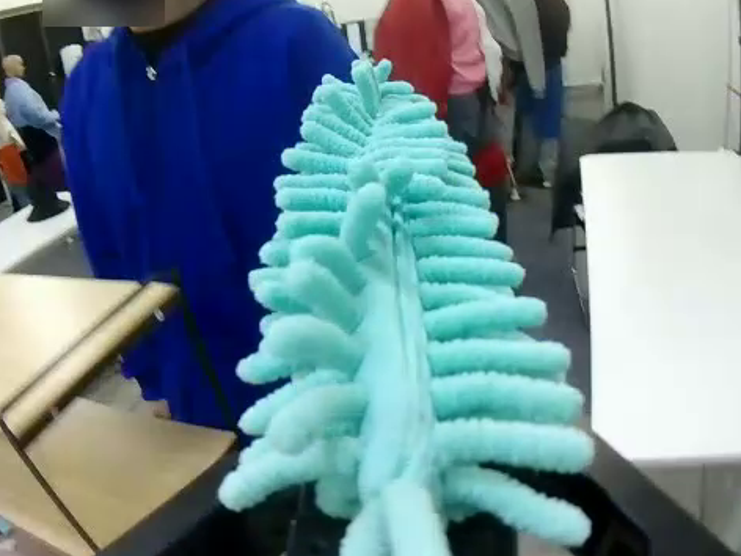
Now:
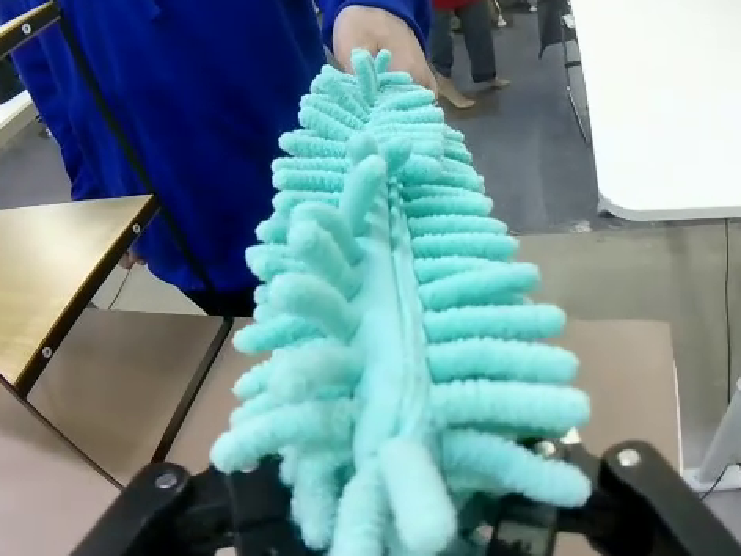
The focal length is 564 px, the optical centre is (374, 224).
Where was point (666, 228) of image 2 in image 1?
hidden
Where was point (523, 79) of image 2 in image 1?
[533, 260]
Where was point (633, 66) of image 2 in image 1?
[636, 310]
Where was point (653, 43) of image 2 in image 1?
[657, 284]
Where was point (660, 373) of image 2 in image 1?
out of view
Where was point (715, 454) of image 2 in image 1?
out of view
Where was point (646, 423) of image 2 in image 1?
out of view
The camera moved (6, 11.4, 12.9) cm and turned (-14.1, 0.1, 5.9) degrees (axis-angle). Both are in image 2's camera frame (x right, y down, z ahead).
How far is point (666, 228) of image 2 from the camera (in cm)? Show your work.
Match in image 1: hidden, so can't triangulate
Estimated depth ≈ 154.9 cm
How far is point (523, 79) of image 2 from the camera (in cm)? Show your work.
Match in image 1: (533, 260)
Lens distortion: too large to triangulate
Estimated depth ≈ 248.4 cm
